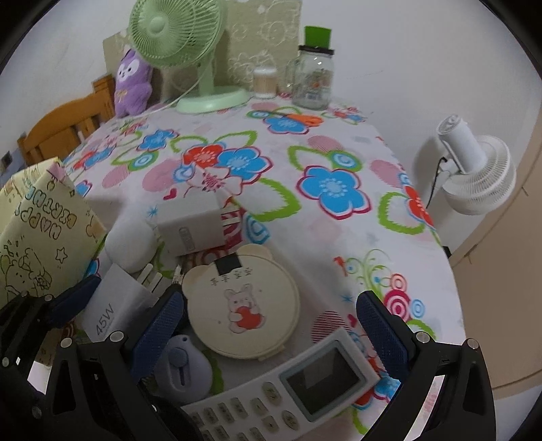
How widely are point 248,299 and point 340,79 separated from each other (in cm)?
56.0

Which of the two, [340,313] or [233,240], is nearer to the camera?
[340,313]

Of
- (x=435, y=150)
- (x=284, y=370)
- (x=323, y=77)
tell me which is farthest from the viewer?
(x=435, y=150)

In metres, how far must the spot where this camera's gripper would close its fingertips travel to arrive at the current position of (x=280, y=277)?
0.013

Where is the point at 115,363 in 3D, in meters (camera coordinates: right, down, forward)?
(-0.054, 0.046, 0.047)

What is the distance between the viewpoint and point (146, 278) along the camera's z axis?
0.454ft

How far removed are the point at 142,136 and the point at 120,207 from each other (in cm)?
19.5

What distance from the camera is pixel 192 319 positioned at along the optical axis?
0.119 m

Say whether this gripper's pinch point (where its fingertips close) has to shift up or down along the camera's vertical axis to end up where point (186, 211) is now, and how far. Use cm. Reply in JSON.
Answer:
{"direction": "up", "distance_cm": 5.1}

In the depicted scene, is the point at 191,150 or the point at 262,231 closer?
the point at 262,231

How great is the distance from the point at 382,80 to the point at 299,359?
62.5 cm

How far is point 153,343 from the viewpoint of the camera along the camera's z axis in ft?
0.237

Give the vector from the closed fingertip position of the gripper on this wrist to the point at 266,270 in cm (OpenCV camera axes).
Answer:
(-0.3, -1.0, 1.2)

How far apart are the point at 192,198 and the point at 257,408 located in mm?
139

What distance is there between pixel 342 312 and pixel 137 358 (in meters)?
0.126

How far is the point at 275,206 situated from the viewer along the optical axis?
192 millimetres

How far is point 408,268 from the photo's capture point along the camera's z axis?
15.2 cm

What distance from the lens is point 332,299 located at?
0.138 m

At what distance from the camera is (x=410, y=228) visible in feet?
0.593

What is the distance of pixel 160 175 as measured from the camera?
0.222 metres

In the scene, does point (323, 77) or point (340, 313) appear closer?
point (340, 313)

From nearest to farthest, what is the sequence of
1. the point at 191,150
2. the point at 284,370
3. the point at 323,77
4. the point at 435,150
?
the point at 284,370
the point at 191,150
the point at 323,77
the point at 435,150

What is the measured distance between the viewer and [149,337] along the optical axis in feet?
0.229

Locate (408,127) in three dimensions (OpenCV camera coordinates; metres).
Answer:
(0.425, -0.321, 0.477)

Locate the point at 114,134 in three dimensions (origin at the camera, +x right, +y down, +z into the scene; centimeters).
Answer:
(-34.4, -21.7, 33.2)

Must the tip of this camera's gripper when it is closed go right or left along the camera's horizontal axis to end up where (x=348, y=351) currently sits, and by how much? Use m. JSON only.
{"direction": "right", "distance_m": 0.044}

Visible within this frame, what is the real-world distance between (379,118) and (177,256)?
61.7 centimetres
